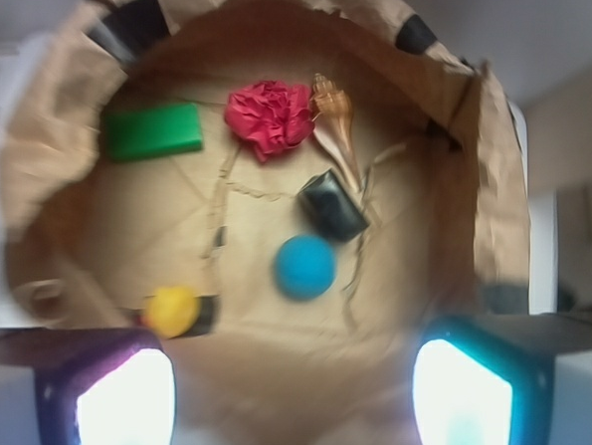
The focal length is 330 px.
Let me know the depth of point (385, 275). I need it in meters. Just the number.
0.243
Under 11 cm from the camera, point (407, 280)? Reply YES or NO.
NO.
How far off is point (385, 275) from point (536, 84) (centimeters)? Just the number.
19.5
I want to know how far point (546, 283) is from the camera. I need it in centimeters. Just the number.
27.1
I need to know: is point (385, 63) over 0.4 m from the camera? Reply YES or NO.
NO.
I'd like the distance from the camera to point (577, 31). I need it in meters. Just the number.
0.200
